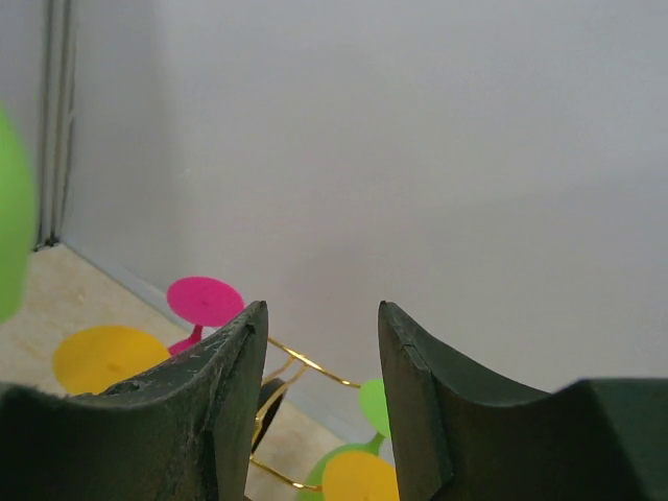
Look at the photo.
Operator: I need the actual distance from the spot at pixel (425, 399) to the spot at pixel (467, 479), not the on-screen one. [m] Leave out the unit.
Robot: 0.018
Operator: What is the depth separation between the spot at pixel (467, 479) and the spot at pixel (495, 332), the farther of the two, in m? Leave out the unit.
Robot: 0.459
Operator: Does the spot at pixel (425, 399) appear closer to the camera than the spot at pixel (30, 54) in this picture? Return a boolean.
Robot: true
